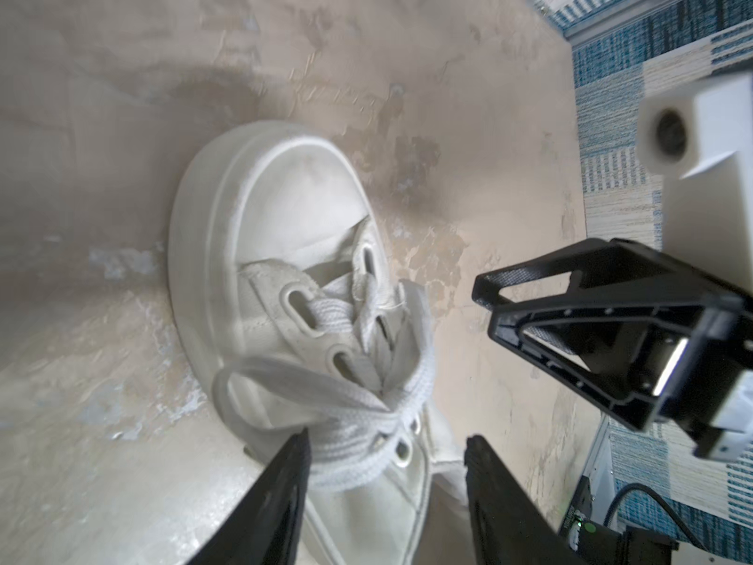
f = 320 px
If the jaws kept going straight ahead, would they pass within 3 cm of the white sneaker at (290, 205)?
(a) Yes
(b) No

b

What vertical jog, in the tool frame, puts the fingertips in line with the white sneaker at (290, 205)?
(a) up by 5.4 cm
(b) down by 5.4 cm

a

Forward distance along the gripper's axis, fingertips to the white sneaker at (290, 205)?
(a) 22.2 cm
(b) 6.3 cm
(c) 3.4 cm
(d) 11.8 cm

b

